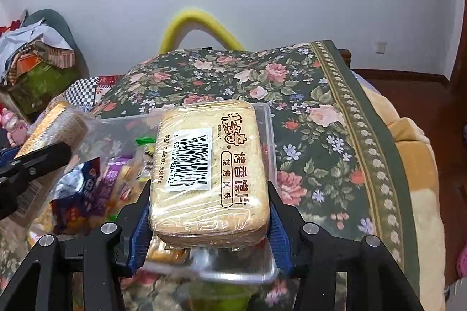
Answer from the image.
Give the depth of the yellow arch relative to the camera.
The camera is 117.5 cm from the yellow arch.
Could you tell me whether the barcode seen at <189, 169> would fit into a gap 5 cm wide?
Yes
Between the floral cloth seen at <339, 164> and the barcode seen at <189, 169>, what's closest to the camera?
That would be the barcode.
